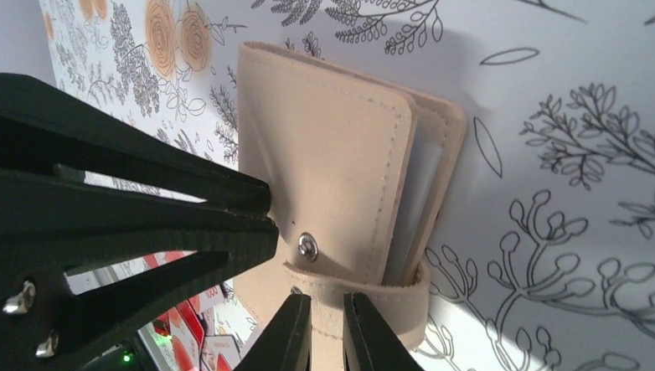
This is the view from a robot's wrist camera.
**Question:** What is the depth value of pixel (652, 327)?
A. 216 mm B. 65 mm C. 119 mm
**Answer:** B

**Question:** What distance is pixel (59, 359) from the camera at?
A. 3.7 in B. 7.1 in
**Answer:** A

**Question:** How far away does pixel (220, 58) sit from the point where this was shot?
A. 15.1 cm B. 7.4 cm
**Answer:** A

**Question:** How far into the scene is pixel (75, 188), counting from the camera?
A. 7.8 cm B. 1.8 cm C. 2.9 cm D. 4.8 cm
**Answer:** A

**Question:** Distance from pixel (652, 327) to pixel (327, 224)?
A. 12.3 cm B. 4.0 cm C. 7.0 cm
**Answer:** C

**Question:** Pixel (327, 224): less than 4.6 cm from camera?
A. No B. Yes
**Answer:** A

